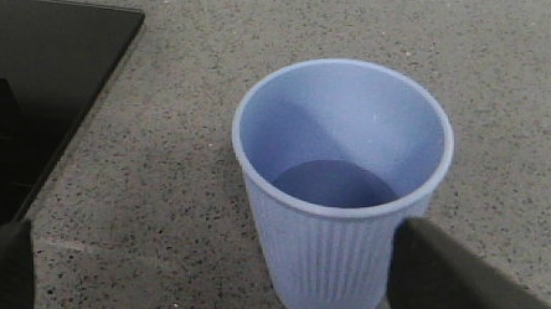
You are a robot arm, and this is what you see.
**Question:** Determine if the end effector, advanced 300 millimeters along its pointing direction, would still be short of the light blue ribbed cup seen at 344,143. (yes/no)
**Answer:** No.

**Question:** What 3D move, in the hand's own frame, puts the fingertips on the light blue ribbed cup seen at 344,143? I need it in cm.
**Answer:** right 6.0; down 4.9; forward 16.1

